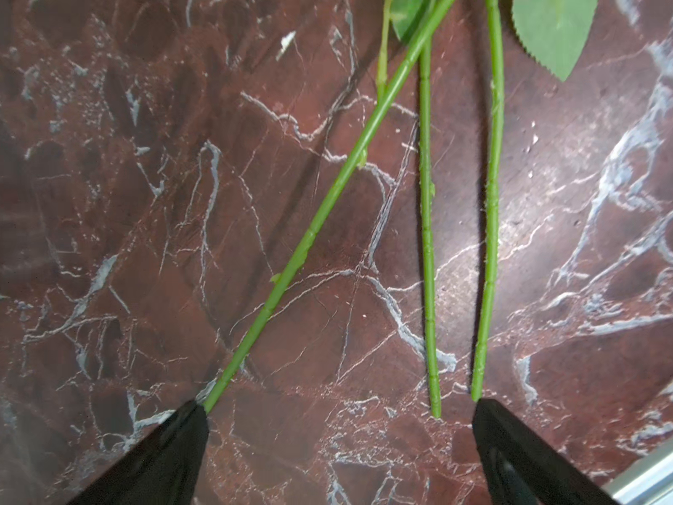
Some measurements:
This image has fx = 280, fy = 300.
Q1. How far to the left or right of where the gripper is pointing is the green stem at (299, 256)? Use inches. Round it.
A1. left by 1 in

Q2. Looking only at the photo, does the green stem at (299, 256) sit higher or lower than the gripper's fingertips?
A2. higher

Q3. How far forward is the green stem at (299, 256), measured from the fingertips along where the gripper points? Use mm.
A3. 87 mm

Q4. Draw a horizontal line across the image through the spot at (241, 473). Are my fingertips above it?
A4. yes

